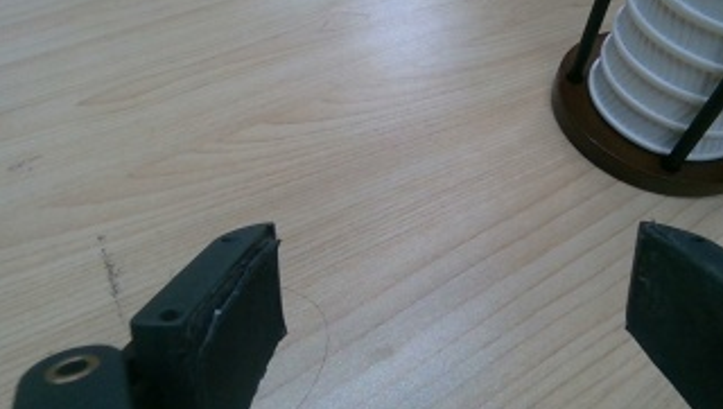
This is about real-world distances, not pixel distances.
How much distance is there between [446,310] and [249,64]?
0.166m

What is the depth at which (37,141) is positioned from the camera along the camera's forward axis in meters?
0.233

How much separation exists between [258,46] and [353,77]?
0.056 metres

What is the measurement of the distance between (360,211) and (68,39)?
0.625ft

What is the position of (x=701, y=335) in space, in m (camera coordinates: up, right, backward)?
(-0.021, 0.055, -0.073)

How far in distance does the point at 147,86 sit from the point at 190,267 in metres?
0.200

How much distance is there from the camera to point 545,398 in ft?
0.524

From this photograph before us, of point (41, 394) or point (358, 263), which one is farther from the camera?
point (358, 263)

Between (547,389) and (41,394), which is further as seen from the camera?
(547,389)

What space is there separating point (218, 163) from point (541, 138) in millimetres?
150

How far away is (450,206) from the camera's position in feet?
0.682

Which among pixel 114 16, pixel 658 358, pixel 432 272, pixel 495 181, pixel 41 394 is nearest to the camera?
pixel 41 394

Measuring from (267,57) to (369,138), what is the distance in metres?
0.079

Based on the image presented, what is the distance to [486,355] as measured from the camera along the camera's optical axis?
6.68 inches

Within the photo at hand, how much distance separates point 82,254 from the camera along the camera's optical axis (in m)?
0.198

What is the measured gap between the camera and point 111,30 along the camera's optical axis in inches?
11.02

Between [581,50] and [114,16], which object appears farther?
[114,16]

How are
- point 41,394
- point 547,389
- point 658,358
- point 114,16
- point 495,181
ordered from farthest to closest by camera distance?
point 114,16 → point 495,181 → point 547,389 → point 658,358 → point 41,394

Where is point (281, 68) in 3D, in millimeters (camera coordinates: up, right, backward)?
(70, -41, -260)

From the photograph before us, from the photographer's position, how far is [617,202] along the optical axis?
20.7cm

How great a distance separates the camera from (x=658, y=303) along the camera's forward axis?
8.5 cm

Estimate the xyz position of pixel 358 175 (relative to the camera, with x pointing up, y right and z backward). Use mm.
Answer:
(13, -1, -219)

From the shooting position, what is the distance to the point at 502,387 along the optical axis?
6.41 inches
